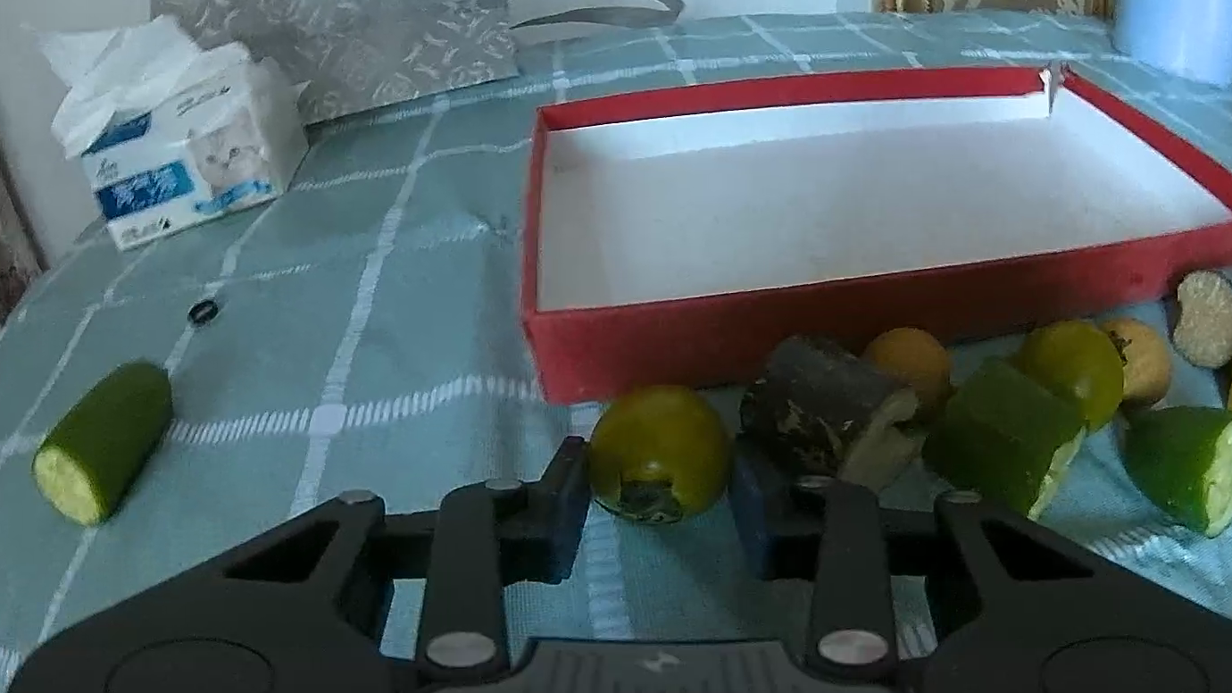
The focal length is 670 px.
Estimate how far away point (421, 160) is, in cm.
37.7
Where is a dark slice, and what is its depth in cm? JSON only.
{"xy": [1224, 306], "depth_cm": 17.0}
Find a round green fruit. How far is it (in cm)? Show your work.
Position in the image: (661, 454)
Edges: (658, 387), (664, 523)
Apparent size = sqrt((664 - 658)**2 + (523 - 387)**2) = 136 px
Real size ~ 3.1 cm
Distance from the camera = focal length * real size / apparent size = 670 * 3.1 / 136 = 15.3 cm
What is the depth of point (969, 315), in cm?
20.0
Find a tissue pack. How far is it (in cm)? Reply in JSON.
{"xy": [170, 146], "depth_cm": 31.0}
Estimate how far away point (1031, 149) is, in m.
0.328
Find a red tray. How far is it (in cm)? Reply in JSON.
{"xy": [898, 315], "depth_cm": 19.4}
